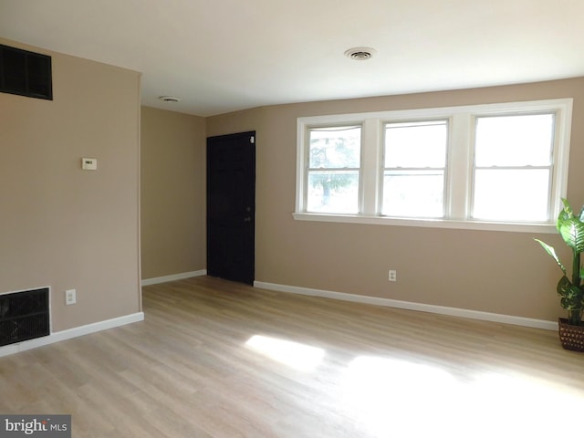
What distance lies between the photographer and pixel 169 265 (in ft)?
17.2

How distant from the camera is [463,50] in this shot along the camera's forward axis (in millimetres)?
2762

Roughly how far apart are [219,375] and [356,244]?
92.7 inches

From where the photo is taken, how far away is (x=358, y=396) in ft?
7.64

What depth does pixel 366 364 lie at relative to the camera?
277 cm

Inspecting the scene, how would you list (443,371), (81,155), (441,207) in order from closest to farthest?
(443,371)
(81,155)
(441,207)

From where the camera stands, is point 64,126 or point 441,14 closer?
point 441,14

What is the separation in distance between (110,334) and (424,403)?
267 centimetres

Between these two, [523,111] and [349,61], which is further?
[523,111]

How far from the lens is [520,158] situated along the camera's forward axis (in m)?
3.66

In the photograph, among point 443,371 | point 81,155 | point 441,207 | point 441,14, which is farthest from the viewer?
point 441,207

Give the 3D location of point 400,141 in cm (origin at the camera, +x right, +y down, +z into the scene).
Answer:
(125, -89, 418)

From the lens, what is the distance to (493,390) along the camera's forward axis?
95.6 inches

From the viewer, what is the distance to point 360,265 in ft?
14.3

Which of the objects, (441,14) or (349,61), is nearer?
(441,14)

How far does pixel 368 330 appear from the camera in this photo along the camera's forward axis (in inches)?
136

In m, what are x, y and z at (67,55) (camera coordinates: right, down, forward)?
(-1.88, -1.37, 3.02)

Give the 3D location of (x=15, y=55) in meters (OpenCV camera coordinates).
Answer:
(-2.10, -1.25, 2.76)

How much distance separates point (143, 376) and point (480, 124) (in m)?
3.90

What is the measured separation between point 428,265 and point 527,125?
5.67ft

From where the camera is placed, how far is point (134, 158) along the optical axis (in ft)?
11.6

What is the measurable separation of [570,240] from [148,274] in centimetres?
479

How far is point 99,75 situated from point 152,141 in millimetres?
1739
